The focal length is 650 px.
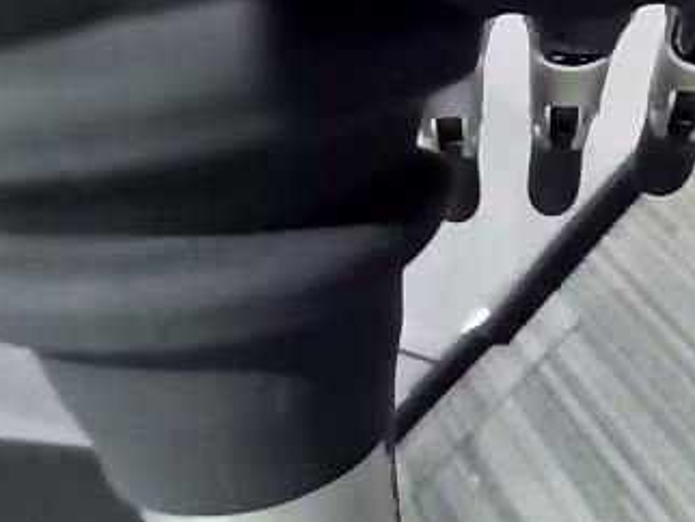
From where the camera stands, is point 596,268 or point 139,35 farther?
point 596,268

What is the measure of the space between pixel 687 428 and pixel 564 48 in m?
0.575

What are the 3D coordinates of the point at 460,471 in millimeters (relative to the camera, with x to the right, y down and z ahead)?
(138, 258, 771)

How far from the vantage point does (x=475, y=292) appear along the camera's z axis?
2.415 feet

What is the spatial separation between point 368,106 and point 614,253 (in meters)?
0.723

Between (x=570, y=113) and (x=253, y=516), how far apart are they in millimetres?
123

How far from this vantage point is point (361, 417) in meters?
0.065

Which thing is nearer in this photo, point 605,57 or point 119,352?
point 119,352

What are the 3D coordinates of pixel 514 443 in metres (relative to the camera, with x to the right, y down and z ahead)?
(0.193, 0.211, 0.724)

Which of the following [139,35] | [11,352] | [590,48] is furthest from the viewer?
[11,352]

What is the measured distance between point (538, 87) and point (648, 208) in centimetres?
62.4

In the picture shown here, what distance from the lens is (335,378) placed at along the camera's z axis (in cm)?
6.2

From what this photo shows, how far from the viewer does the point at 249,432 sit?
0.061 m

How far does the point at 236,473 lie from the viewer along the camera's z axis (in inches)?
2.46

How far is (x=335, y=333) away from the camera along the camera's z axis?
2.35 inches

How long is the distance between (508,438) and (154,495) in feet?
2.374

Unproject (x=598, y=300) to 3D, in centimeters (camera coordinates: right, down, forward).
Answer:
(28.3, 4.3, 70.5)

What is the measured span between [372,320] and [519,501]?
712 millimetres

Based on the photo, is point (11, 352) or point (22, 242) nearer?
point (22, 242)

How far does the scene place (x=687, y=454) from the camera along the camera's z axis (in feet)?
1.879

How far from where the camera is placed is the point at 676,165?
0.161 metres

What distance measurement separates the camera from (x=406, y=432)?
2.816 ft

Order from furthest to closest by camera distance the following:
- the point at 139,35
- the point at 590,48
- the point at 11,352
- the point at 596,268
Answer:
the point at 596,268 → the point at 11,352 → the point at 590,48 → the point at 139,35
